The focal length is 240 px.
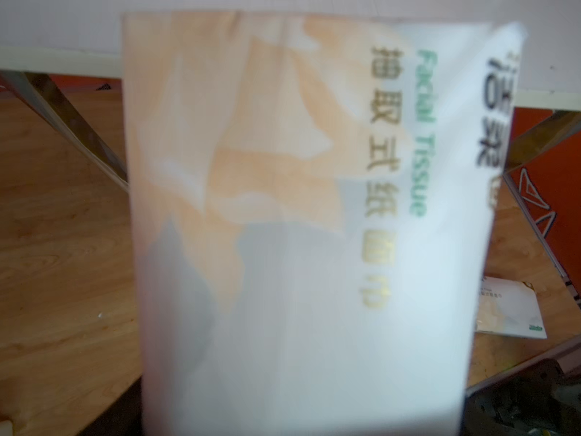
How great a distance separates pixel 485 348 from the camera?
46.2 cm

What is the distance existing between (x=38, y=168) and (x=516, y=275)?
3.188 feet

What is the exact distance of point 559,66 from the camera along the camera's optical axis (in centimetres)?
19.0

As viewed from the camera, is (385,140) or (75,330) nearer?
(385,140)

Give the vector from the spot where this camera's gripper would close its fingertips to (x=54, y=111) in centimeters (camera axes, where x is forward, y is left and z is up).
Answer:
(7.3, 16.6, 11.8)

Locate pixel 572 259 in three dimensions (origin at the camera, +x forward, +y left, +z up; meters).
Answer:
(0.579, -0.668, -0.092)

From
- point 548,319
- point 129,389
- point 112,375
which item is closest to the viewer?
point 129,389

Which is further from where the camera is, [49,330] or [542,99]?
[49,330]

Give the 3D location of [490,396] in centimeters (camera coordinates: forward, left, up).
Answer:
(43.4, -35.1, -29.3)

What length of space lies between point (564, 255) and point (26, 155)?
46.29 inches

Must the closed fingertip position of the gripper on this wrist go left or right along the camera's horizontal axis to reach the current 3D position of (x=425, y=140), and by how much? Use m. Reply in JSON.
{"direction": "right", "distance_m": 0.027}

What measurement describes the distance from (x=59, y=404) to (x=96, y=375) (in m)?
0.049

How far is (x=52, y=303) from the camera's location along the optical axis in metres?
0.381

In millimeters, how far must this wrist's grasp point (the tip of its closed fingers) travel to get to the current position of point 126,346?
400

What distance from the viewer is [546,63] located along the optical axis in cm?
18.9

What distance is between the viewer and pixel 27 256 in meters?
0.397

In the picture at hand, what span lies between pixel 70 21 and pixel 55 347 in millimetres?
433

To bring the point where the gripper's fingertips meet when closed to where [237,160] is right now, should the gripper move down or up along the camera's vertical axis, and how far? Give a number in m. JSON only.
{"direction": "up", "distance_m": 0.059}

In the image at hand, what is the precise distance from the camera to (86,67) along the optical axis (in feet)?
0.388

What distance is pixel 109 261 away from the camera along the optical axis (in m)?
0.412

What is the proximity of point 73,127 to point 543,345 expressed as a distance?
784 millimetres

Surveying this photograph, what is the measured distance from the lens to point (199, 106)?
4.9 cm

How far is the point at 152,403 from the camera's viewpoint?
61 millimetres

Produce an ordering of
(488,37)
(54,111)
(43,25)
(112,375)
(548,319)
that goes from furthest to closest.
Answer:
(548,319)
(112,375)
(54,111)
(43,25)
(488,37)

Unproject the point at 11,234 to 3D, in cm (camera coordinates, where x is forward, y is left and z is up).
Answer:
(40.3, 46.1, -2.5)

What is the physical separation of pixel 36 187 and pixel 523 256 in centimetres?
98.6
